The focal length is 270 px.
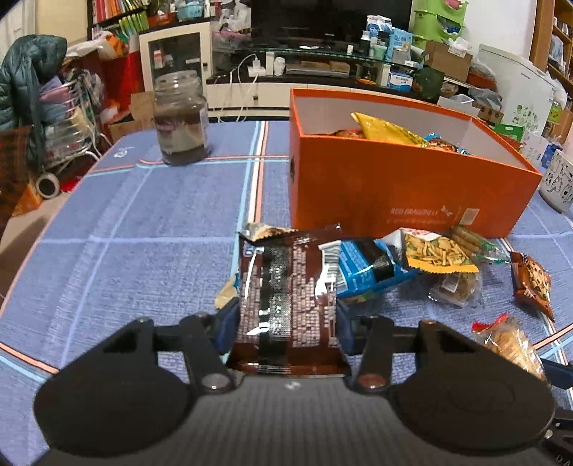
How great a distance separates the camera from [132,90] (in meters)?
1.241

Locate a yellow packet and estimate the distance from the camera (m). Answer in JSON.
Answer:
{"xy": [387, 131], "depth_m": 0.241}

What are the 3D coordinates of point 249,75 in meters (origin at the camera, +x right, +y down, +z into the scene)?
(-0.259, -0.912, 1.278)

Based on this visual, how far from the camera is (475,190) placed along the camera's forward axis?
8.52 inches

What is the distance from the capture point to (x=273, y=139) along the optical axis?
1.352ft

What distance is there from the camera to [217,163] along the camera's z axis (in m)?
0.356

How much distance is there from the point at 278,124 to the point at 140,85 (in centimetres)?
149.6

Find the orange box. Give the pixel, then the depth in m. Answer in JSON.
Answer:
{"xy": [412, 183], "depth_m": 0.211}

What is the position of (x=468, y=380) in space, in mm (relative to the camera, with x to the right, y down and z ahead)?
(45, 37, 51)

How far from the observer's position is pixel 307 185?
21.1cm

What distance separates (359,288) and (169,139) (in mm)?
311

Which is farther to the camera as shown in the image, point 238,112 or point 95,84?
point 238,112

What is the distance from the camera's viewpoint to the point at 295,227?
0.803 ft

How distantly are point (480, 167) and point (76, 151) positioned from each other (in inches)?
57.31

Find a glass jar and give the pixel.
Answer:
(181, 118)

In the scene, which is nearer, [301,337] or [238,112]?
[301,337]

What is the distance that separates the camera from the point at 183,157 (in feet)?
1.126

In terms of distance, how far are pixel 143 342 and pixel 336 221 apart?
0.194 metres

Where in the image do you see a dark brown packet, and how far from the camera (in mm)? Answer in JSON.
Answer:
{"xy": [287, 294], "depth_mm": 133}

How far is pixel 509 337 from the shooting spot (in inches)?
5.95

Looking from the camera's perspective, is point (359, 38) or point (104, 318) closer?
point (104, 318)
